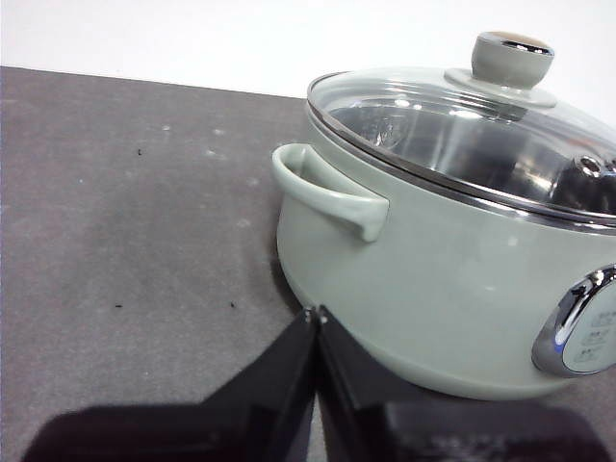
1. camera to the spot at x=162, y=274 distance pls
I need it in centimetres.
32.0 centimetres
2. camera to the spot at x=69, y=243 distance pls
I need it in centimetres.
32.8 centimetres
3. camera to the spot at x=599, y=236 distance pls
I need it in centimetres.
19.5 centimetres
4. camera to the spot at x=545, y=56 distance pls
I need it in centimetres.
25.2 centimetres
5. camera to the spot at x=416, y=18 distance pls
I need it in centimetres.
77.1 centimetres
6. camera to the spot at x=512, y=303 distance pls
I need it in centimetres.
21.2 centimetres
